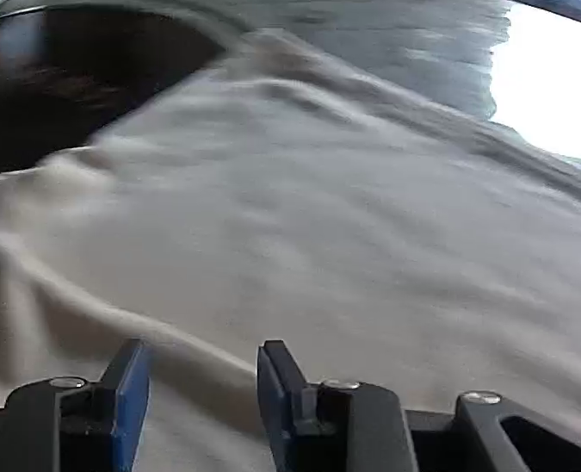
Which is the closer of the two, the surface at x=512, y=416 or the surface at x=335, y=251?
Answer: The surface at x=512, y=416, by the look of it.
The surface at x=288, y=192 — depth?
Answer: I'd estimate 282 millimetres.
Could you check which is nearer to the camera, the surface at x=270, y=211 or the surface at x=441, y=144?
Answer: The surface at x=270, y=211 sits closer.
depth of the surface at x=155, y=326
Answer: Depth: 211 millimetres.
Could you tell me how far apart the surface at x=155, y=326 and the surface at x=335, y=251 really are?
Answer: Looks like 81 millimetres.
